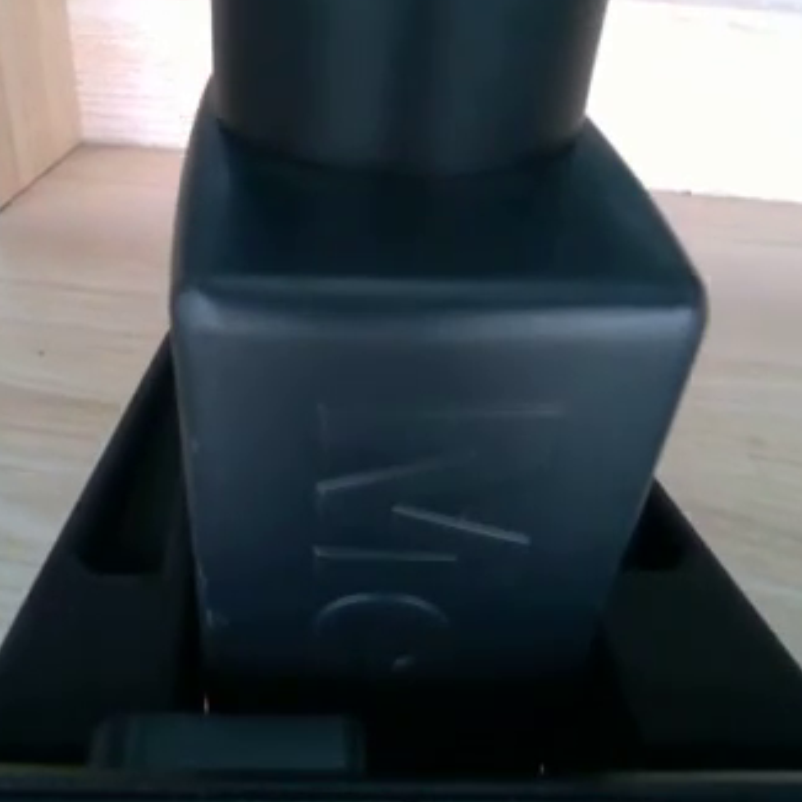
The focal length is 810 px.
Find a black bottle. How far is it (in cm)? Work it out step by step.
Position in the image: (441, 311)
Endpoints: (173, 303), (704, 303)
Span in pixels = 704 − 173 = 531 px
True span ≈ 3.6 cm
Distance from the camera = focal length × true span / span in pixels = 810 × 3.6 / 531 = 5.5 cm
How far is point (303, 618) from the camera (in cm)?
7.0
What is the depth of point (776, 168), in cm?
36.0
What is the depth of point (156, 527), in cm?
8.7
